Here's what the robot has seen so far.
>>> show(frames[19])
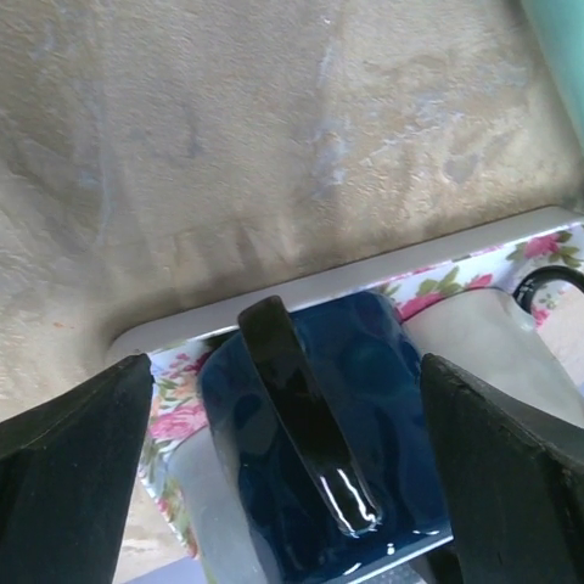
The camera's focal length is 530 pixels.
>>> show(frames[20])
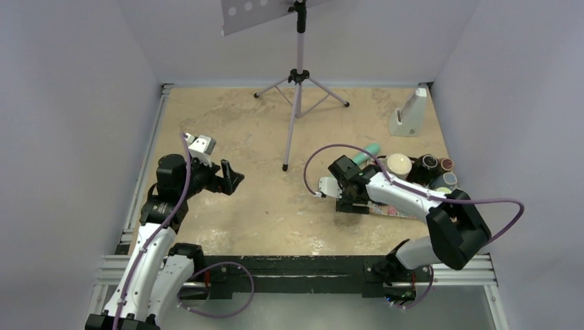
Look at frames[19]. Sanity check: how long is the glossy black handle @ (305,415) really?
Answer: Approximately 2.7 in.
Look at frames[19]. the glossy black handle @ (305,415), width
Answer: My estimate is 0.5 in.
